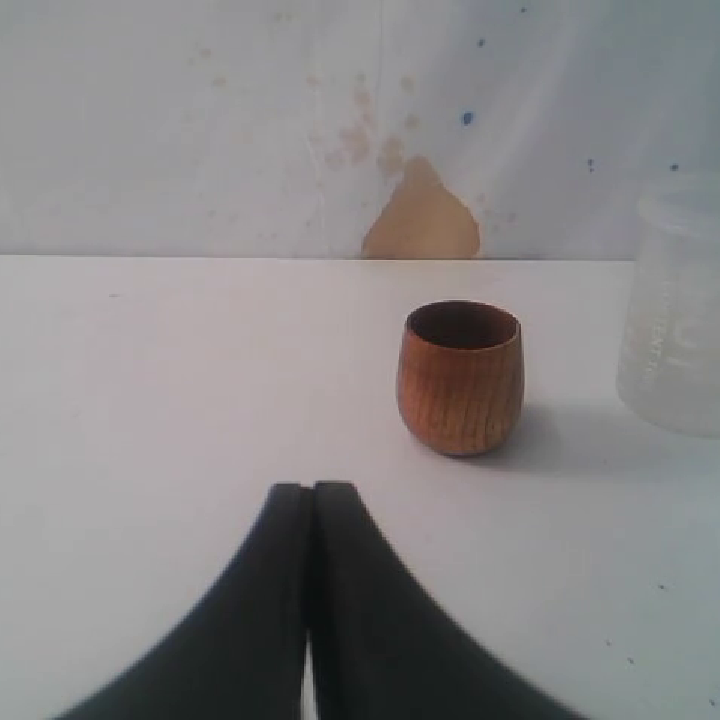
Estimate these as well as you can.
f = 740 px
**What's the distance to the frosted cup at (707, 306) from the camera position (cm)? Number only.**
43.3

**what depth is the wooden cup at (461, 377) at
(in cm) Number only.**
41.4

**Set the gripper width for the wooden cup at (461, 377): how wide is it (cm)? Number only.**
7.4

